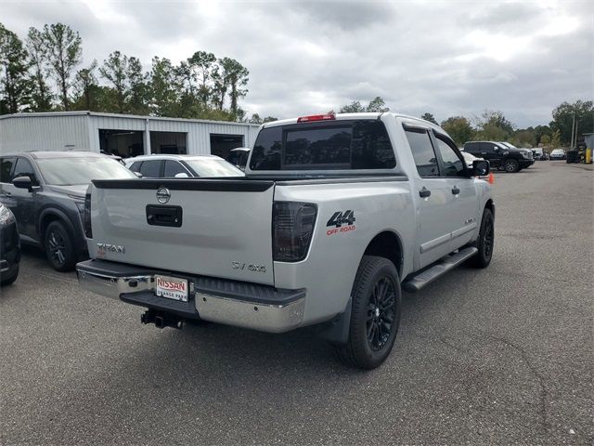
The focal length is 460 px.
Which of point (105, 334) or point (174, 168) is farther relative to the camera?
point (174, 168)

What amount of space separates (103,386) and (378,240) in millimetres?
2283

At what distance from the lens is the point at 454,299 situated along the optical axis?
5.06m

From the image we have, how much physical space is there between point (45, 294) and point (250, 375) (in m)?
3.38

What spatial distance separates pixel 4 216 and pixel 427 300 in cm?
509

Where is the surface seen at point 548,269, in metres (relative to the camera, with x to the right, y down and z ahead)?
(3.46, 0.64, 6.26)

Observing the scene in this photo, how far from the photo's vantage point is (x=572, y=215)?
11492mm

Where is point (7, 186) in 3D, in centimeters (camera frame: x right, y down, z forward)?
(-468, -59, 738)

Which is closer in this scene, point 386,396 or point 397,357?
point 386,396

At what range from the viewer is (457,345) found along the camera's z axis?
382 centimetres

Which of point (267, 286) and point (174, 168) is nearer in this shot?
point (267, 286)

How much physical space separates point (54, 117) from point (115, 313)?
787 inches

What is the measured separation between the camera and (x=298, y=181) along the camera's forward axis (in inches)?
108

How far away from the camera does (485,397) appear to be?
118 inches

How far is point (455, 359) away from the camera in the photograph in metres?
3.55

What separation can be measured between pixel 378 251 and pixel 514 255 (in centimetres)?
440

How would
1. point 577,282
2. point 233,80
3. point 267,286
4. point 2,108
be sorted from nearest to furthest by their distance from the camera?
point 267,286 < point 577,282 < point 2,108 < point 233,80

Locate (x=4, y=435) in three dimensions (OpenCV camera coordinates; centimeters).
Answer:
(-173, 125, 268)

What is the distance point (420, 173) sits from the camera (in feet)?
14.1

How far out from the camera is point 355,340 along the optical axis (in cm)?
314

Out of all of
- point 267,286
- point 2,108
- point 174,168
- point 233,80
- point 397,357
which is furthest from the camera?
point 233,80

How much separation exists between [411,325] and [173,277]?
236cm

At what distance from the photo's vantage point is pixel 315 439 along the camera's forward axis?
2.59 meters
